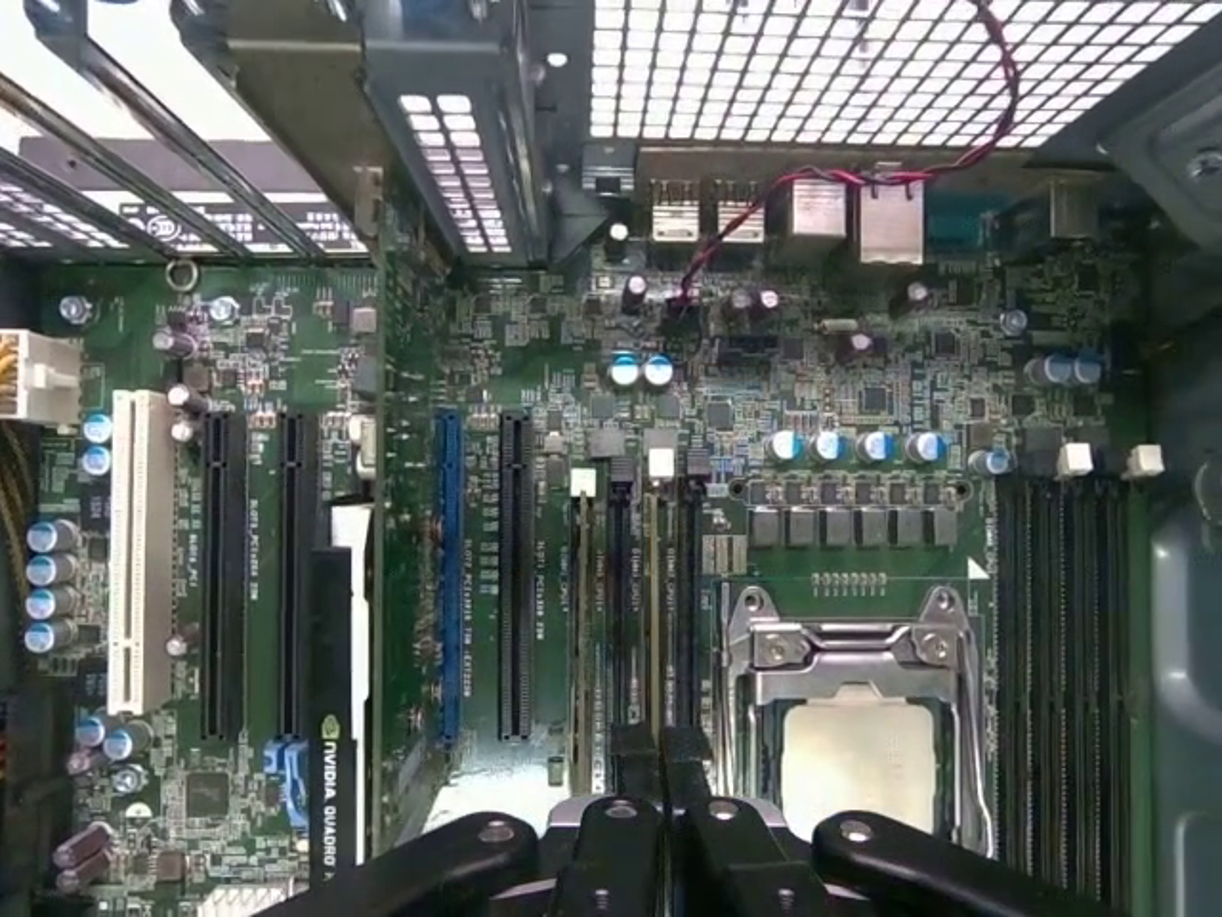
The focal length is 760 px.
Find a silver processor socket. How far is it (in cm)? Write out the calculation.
Position in the image: (860, 736)
Opposite edges: (719, 721), (982, 719)
Size in pixels = sqrt((982 - 719)^2 + (721 - 719)^2) = 263 px
Physical size ≈ 7.5 cm
Distance from the camera = focal length * physical size / size in pixels = 760 * 7.5 / 263 = 21.7 cm
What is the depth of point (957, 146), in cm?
18.5
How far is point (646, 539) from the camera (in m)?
0.214
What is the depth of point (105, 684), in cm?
20.6
